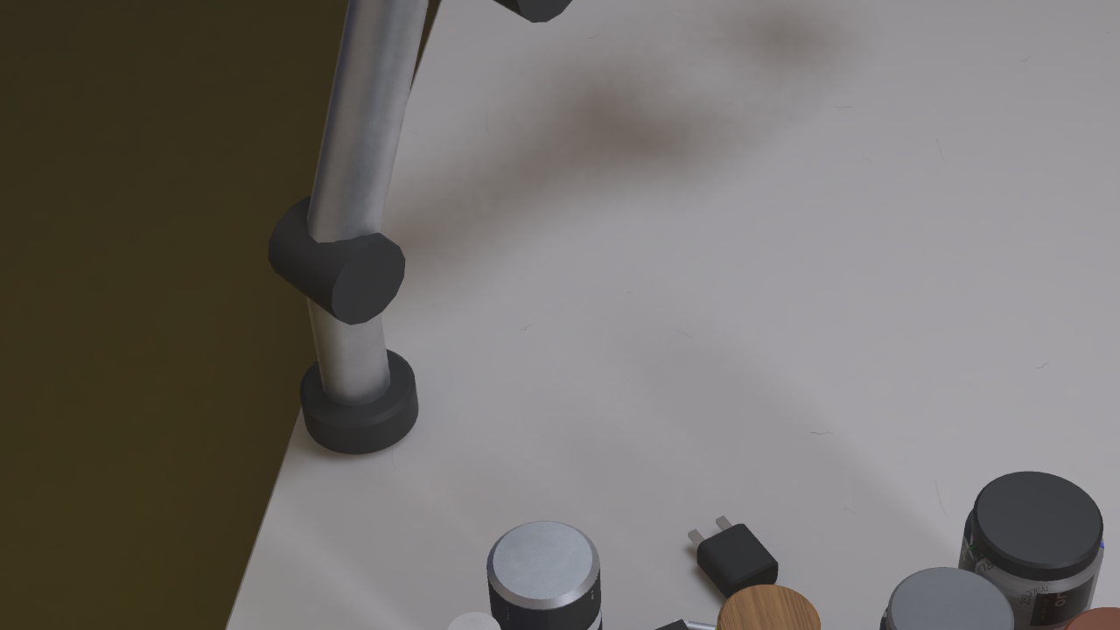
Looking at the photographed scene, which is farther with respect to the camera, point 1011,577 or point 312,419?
point 312,419

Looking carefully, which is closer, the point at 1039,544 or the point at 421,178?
the point at 1039,544

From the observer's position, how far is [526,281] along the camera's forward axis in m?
1.443

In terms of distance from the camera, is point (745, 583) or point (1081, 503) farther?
point (745, 583)

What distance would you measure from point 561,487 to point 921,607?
1.088 feet

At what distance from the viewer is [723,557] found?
3.955ft

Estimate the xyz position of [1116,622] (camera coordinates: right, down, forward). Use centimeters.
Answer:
(30.3, 16.7, 101.4)

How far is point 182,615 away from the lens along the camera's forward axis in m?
2.185

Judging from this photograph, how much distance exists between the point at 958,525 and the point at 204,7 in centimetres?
215.3

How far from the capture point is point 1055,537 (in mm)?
1047

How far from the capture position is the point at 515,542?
3.595 ft

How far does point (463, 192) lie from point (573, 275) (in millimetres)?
137

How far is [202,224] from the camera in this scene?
2702 millimetres

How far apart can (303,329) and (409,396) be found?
124.4cm

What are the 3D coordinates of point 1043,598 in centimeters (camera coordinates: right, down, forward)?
(27.1, 15.9, 104.6)

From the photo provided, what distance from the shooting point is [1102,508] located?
1254mm

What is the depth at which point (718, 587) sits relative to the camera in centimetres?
121.0
